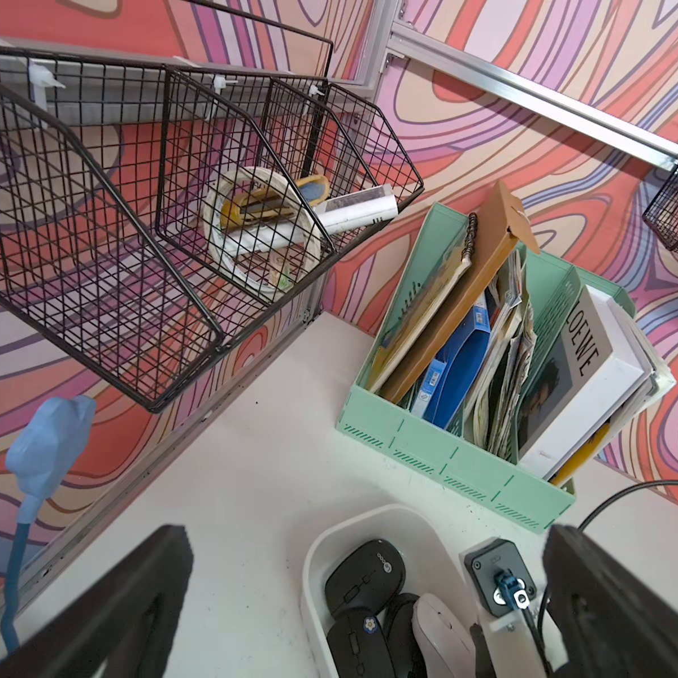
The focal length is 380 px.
1. how to center the jaws on the white mouse at x=443, y=641? left or right, up or down, how much
Round it.
right 3 inches, then down 12 inches
2. how far r the fingers from the black mouse at x=364, y=582
Round it.
14 inches
3. Tell me the along-axis distance from the gripper's tips to the white mouse at x=443, y=641. Round it.
5 inches
